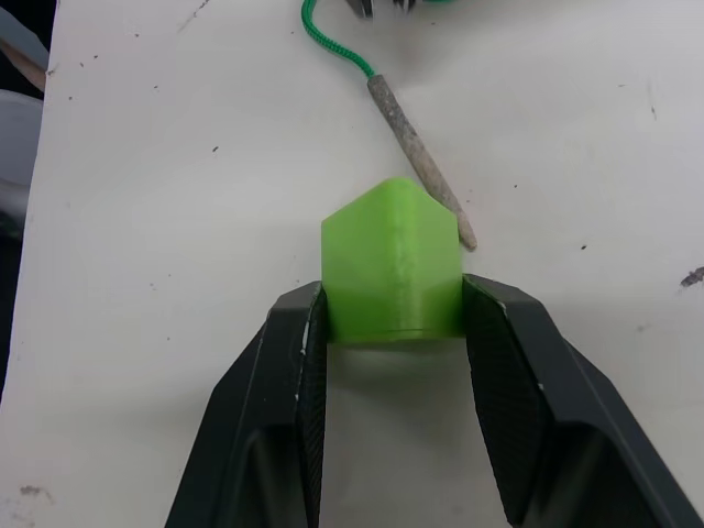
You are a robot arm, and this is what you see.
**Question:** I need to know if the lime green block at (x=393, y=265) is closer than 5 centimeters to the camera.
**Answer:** no

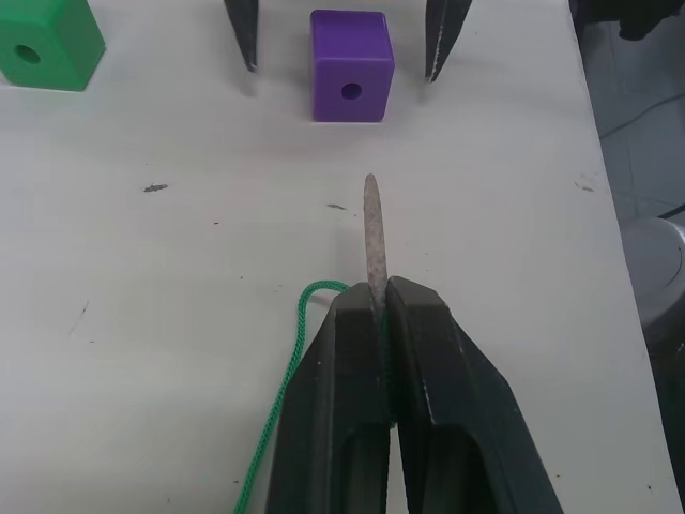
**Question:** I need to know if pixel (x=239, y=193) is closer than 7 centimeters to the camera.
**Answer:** no

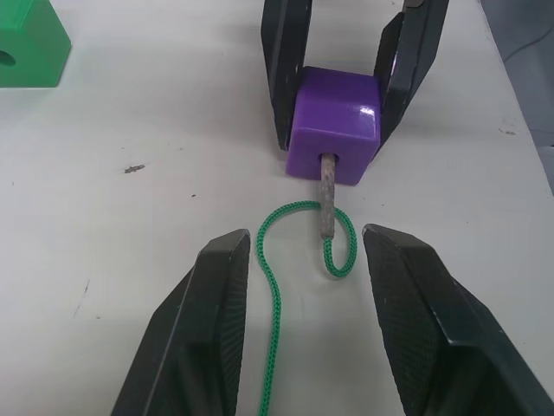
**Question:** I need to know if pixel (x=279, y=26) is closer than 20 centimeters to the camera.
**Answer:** yes

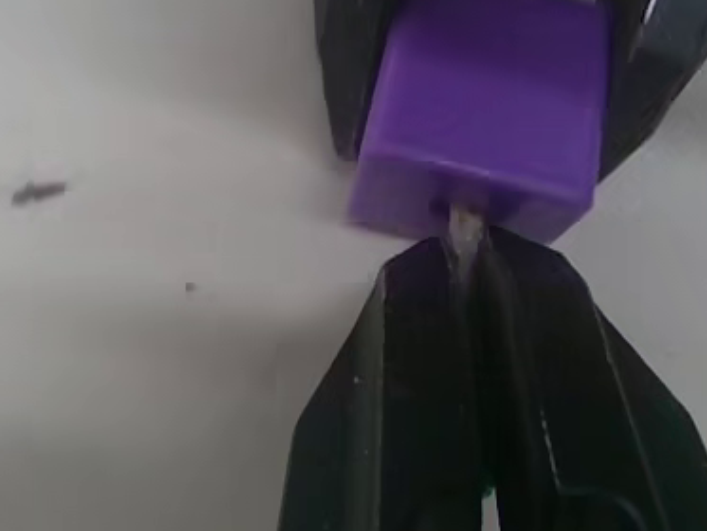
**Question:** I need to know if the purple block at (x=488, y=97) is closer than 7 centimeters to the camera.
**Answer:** no

